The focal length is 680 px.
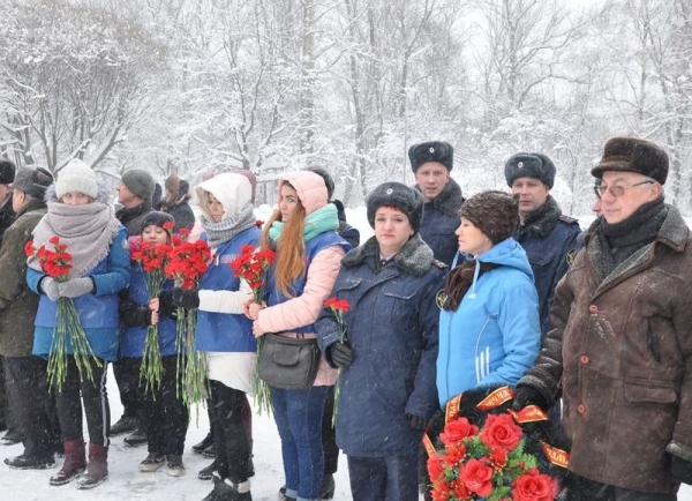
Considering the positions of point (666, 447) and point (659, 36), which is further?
point (659, 36)

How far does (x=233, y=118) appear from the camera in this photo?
21297mm

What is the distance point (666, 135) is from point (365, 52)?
12.3 m

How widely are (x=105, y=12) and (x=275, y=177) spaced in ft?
22.7

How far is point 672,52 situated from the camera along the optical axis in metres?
24.5

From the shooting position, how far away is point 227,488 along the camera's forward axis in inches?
164

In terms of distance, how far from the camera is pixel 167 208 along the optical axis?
7020 mm

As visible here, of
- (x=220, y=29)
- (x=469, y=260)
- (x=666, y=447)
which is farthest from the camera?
(x=220, y=29)

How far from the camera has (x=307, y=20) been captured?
2344 cm

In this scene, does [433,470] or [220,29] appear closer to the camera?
[433,470]

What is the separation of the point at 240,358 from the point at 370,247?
1121 millimetres

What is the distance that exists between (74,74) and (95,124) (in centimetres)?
175

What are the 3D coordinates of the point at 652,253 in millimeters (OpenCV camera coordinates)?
(1099, 10, 2438)

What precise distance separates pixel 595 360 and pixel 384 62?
27476 mm

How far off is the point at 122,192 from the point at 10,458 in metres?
2.12

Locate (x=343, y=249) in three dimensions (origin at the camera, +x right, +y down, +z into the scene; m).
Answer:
(-0.02, 0.00, 3.99)

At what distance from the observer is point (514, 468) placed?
238 cm

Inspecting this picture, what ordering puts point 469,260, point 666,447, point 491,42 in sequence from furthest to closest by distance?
point 491,42, point 469,260, point 666,447

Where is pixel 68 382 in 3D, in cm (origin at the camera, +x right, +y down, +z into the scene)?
(-186, 89, 455)

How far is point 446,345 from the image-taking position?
3145 millimetres

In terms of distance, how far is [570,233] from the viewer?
13.0 feet

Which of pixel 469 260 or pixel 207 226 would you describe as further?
pixel 207 226

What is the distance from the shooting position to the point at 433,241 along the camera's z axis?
4.50m
